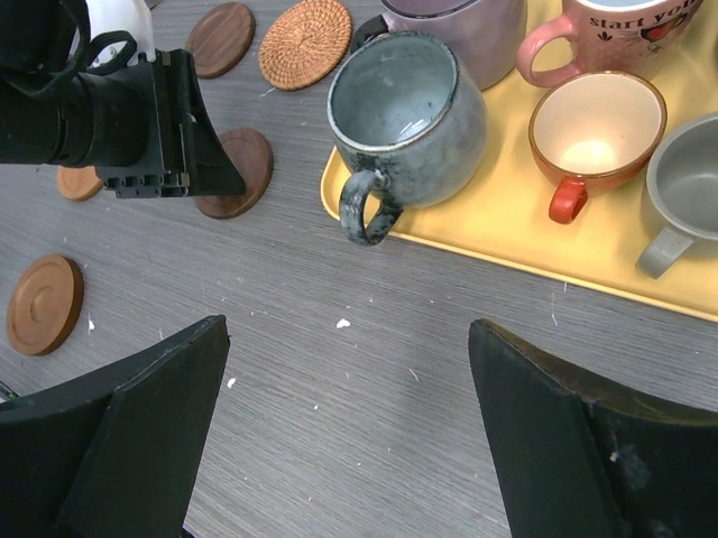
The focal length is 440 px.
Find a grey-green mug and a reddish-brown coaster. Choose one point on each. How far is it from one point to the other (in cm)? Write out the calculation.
Grey-green mug: pixel (687, 163), depth ≈ 23.7 cm
Reddish-brown coaster: pixel (46, 302), depth ≈ 46.7 cm
Difference in the image plane ≈ 51.8 cm
Depth difference = 46.7 − 23.7 = 23.0 cm
Total distance = √(difference in the image plane² + depth difference²) = √(51.8² + 23.0²) = 56.7 cm
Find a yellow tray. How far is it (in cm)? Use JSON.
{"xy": [497, 223], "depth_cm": 29.4}
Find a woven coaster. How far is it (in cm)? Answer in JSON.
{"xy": [305, 44], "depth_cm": 40.5}
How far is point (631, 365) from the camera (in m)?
0.246
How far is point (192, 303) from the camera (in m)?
0.391
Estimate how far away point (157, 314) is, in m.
0.405
